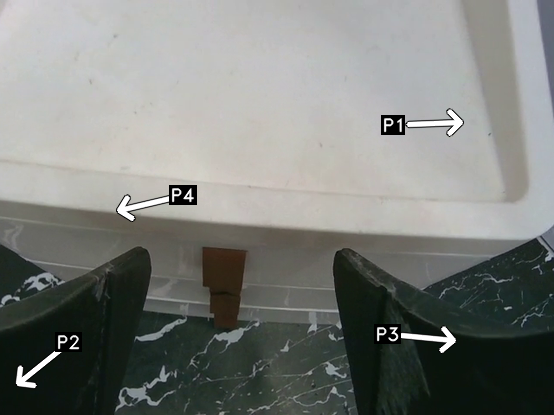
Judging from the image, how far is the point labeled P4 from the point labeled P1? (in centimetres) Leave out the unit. 15.8
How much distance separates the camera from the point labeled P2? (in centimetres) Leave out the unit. 6.4
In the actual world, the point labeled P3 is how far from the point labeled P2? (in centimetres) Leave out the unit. 7.6
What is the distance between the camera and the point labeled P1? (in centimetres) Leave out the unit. 18.2
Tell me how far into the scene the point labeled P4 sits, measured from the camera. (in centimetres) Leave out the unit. 13.2
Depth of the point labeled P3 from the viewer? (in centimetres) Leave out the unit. 6.1
